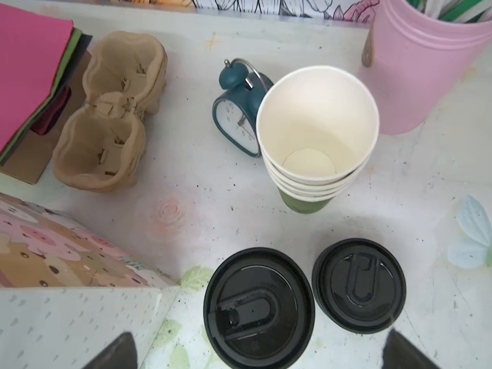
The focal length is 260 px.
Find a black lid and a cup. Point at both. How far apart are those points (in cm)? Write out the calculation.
Black lid: pixel (257, 305), depth ~ 19.1 cm
Cup: pixel (316, 116), depth ~ 22.6 cm
Difference in the image plane ~ 15.0 cm
Depth difference = 22.6 - 19.1 = 3.5 cm
Straight-line distance = sqrt(difference in the image plane**2 + depth difference**2) = sqrt(15.0**2 + 3.5**2) = 15.4 cm
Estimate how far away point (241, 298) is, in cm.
19.3
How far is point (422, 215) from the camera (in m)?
0.316
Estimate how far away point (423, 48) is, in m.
0.224
